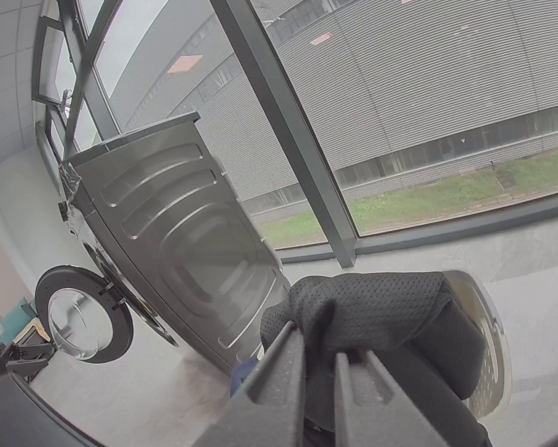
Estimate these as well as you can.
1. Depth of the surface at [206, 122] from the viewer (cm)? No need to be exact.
109 centimetres
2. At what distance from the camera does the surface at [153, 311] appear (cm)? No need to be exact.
49 centimetres
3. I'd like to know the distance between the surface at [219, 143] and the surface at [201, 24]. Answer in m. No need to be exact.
0.60 metres
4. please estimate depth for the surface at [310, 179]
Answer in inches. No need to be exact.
33 inches
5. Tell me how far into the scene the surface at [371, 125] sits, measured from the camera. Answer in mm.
753 millimetres
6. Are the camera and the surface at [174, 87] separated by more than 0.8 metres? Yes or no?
yes
